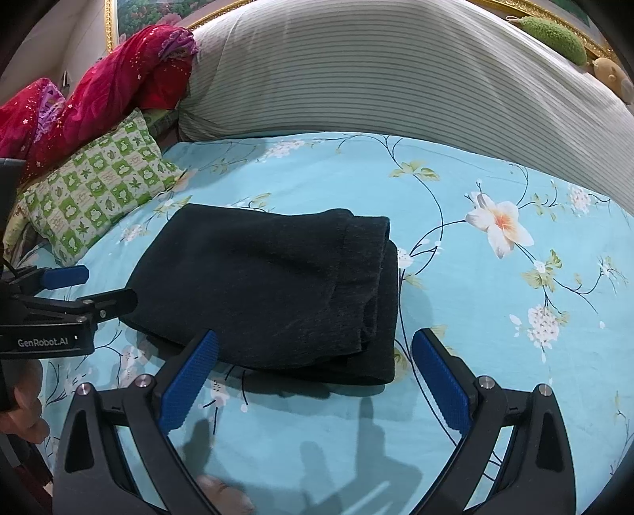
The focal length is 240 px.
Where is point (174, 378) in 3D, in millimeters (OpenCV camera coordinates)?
(-51, 42, 71)

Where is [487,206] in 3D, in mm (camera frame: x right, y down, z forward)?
(234, -75, 264)

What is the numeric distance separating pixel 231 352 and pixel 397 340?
0.122 m

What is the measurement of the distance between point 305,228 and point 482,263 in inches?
7.56

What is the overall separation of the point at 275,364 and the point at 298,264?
0.223ft

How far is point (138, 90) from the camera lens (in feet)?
1.080

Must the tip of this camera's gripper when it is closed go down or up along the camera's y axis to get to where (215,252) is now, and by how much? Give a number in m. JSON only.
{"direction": "up", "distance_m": 0.044}

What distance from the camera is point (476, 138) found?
12.03 inches

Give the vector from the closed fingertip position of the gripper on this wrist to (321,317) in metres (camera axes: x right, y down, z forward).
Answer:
(0.003, -0.005, 0.008)

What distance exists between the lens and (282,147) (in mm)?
401

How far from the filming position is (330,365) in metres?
0.141

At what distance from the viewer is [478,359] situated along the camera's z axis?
0.499ft

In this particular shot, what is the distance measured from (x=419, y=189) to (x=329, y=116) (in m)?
0.226

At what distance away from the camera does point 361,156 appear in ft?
1.115

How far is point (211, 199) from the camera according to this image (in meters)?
0.353

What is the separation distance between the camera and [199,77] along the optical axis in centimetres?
39.6

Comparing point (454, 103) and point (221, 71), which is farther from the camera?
point (221, 71)

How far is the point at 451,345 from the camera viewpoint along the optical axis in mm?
165

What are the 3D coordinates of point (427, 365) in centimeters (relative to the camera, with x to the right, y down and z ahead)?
(5.1, 4.7, 9.5)

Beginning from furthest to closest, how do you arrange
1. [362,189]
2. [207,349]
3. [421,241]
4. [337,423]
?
1. [362,189]
2. [421,241]
3. [337,423]
4. [207,349]

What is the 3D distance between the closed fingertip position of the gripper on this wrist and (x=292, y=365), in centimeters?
3.0

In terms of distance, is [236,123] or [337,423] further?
[236,123]

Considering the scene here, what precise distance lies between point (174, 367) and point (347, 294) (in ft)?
0.330

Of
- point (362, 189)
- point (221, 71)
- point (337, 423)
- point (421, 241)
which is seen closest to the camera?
point (337, 423)

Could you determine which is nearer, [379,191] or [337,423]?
[337,423]

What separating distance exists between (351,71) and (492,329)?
41.9 centimetres

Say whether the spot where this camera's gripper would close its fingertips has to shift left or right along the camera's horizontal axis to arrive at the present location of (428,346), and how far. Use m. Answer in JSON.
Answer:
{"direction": "right", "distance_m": 0.050}
